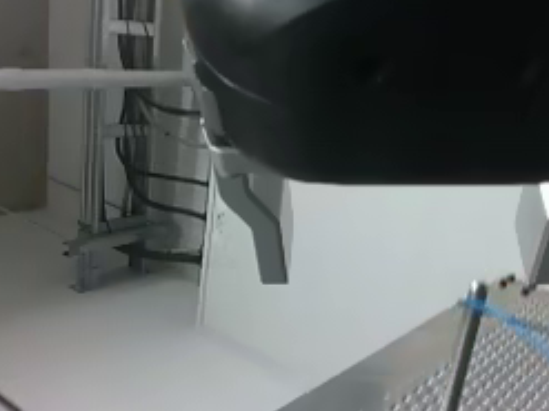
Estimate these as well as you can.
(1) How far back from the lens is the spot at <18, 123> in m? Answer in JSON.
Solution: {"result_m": 2.65}
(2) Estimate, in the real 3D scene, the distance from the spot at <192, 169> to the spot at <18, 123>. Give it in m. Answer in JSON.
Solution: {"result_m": 0.82}
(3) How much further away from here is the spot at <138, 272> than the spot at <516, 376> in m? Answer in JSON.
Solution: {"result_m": 1.69}
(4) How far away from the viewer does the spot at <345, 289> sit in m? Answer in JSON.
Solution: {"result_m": 1.62}
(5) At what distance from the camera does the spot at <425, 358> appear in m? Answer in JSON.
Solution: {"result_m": 0.63}
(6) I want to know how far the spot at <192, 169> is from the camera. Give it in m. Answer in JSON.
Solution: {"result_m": 2.22}
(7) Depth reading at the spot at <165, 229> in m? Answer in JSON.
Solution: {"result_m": 2.32}
